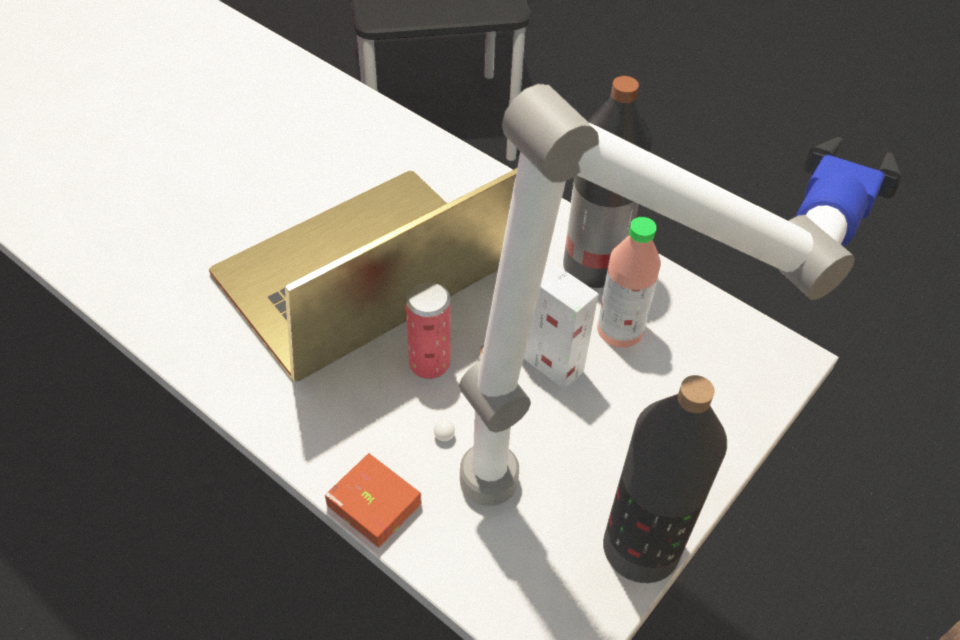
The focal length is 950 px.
- Estimate how far from the lens the ball at <444, 430> is. Round it.
- 1.14 metres.
- Estimate how far from the lens the bottle at <665, 482> is. Round it.
- 0.89 metres.
- Estimate how far from the lens the spot at <490, 446> is. Round it.
- 1.03 metres.
- Estimate how far from the lens the spot at <652, 523> is. Round it.
- 0.95 metres.
- Estimate how far from the lens the spot at <599, 230> is. Round it.
- 1.24 metres.
- Estimate how far from the lens the box at <561, 326> is. Round it.
- 1.13 metres.
- Say whether the spot at <325, 535> is located less than 4.5 metres from the camera that shot this. Reply YES or NO.
- YES.
- farther from camera: the spot at <925, 373> than the can at <428, 329>? Reply YES or NO.
- YES.
